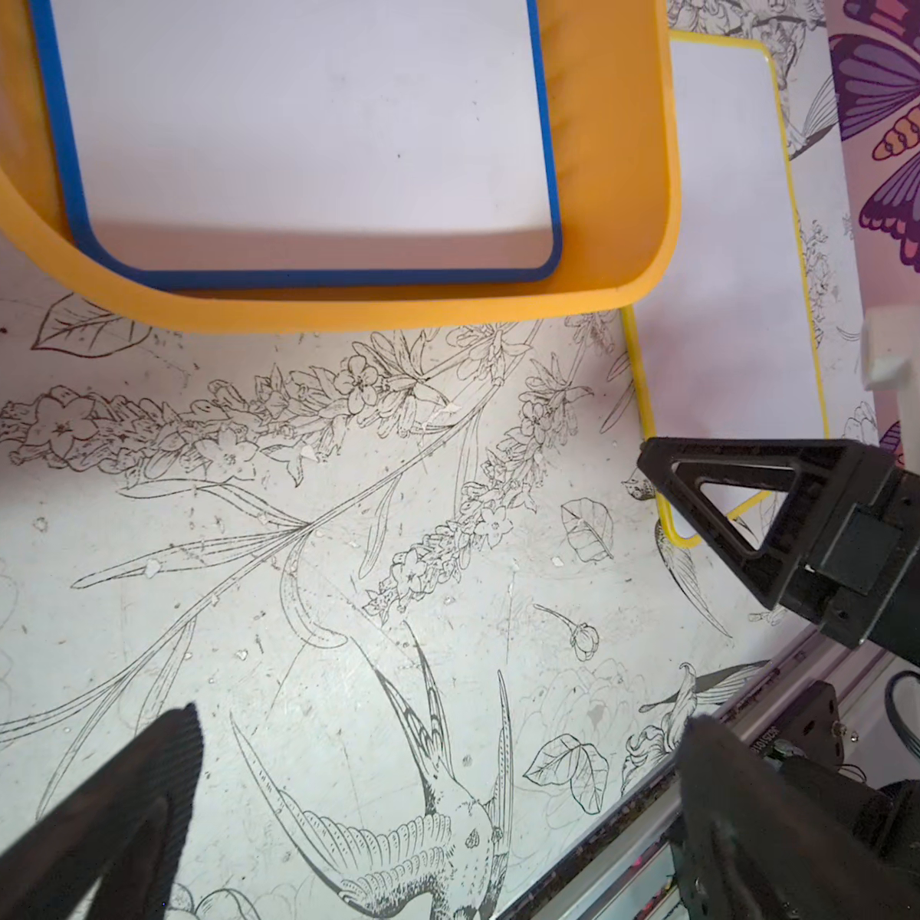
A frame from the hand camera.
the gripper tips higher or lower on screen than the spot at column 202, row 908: Higher.
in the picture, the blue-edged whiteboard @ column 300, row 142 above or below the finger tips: Above.
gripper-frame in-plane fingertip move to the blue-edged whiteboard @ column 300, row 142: Left by 2 inches, up by 4 inches.
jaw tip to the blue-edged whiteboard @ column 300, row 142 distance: 8 inches.
